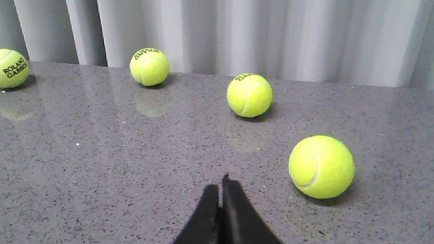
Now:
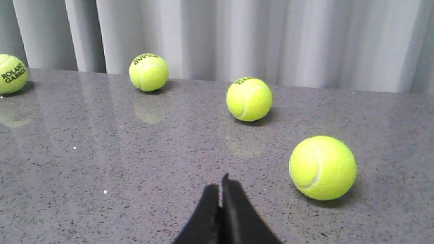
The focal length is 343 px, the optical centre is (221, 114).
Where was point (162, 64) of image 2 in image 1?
[163, 59]
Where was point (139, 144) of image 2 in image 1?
[141, 141]
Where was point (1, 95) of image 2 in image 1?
[3, 90]
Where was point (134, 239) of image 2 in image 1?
[138, 237]
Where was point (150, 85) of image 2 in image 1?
[151, 79]
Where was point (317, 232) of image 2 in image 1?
[315, 230]
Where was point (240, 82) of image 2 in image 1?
[240, 79]
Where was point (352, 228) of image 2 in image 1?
[349, 227]
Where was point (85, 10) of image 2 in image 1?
[85, 3]
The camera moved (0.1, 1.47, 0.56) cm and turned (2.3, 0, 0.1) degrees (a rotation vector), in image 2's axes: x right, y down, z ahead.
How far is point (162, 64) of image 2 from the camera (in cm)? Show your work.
In image 1: (163, 59)
Lens distortion: small
Corrected for the turn = (163, 59) rotated by (-2.3, 0, -0.1) degrees = (163, 73)
Disparity in y = 73 - 64 = 9 px, too small to triangulate
Depth by eye: about 60.6 cm
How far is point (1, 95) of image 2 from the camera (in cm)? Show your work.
In image 1: (3, 90)
Lens distortion: small
Corrected for the turn = (3, 90) rotated by (-2.3, 0, -0.1) degrees = (3, 104)
Disparity in y = 104 - 95 = 9 px, too small to triangulate
Depth by eye: about 61.5 cm
